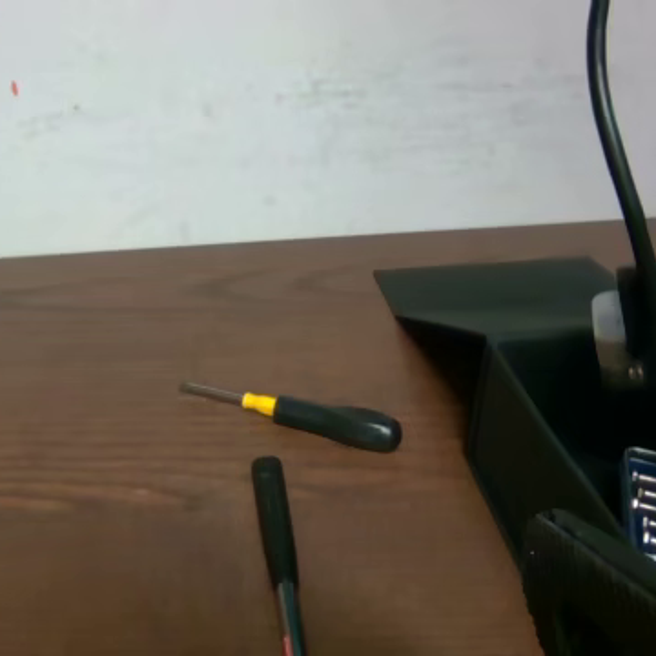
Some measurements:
Q1. left/right distance from the fingertips to the screwdriver at pixel column 358, row 427
In cm, please.
A1. 6.9 to the right

Q2. How far is the screwdriver at pixel column 358, row 427 from where the picture was taken in cm? Leave out the unit.
A2. 34.5

